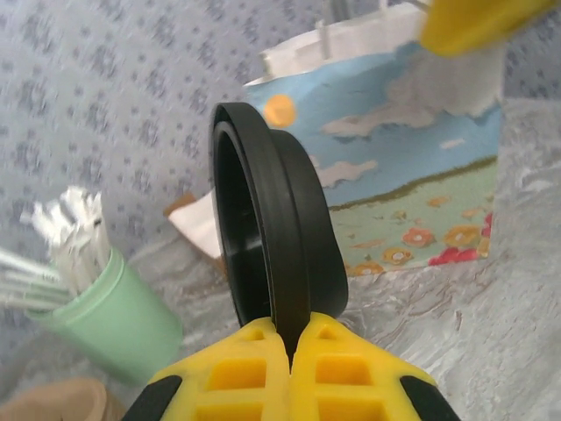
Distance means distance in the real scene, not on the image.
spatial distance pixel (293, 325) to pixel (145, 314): 37.1 cm.
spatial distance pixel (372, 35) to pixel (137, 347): 43.4 cm.
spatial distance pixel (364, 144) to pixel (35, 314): 35.9 cm.
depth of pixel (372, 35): 35.8 cm.
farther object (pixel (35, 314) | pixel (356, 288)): Pixel (356, 288).
